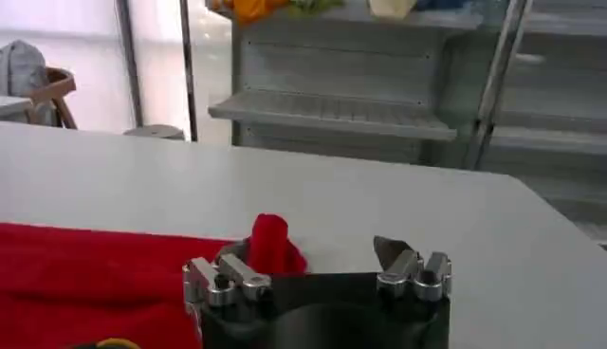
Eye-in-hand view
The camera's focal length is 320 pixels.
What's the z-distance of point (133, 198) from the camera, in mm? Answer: Somewhere near 425 mm.
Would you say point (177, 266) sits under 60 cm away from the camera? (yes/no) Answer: yes
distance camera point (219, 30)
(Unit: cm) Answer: I'd estimate 158.4 cm.
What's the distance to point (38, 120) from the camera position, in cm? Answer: 140.2 cm or so.
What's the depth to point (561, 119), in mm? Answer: Roughly 1336 mm.
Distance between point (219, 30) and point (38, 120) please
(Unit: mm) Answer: The distance is about 929 mm.
